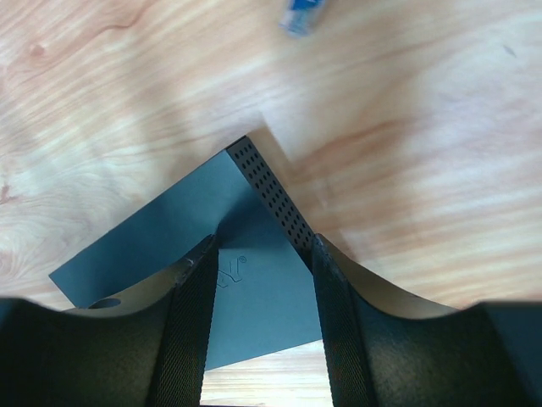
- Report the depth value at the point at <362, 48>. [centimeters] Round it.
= 12
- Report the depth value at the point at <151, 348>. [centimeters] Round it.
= 7
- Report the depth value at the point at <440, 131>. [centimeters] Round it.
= 13
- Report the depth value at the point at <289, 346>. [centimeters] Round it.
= 16
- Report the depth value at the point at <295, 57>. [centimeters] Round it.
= 13
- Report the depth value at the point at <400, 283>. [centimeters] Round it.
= 16
